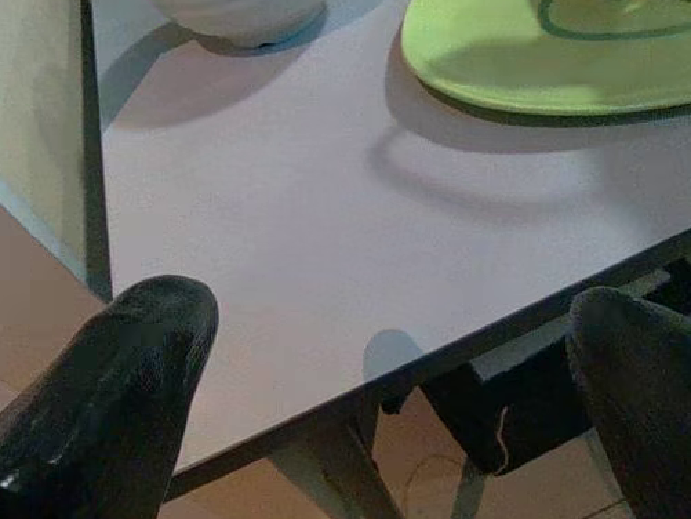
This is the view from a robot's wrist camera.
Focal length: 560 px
(1) Compute the depth of pixel 429,15 in camera coordinates. Reply in plain English.
Solution: In this image, the depth of pixel 429,15 is roughly 301 mm.
(2) Compute the depth of pixel 287,178 in camera coordinates. Reply in plain English.
Solution: In this image, the depth of pixel 287,178 is roughly 260 mm.
(3) Compute the depth of pixel 442,214 in camera coordinates. Reply in plain English.
Solution: In this image, the depth of pixel 442,214 is roughly 220 mm.
(4) Compute the depth of pixel 108,338 in camera coordinates. Reply in plain English.
Solution: In this image, the depth of pixel 108,338 is roughly 72 mm.
(5) Compute the depth of pixel 664,142 in camera coordinates. Reply in plain English.
Solution: In this image, the depth of pixel 664,142 is roughly 212 mm.
(6) Compute the depth of pixel 35,319 in camera coordinates. Reply in plain English.
Solution: In this image, the depth of pixel 35,319 is roughly 325 mm.
(7) Is pixel 651,79 out past 100 mm from the camera?
Solution: Yes
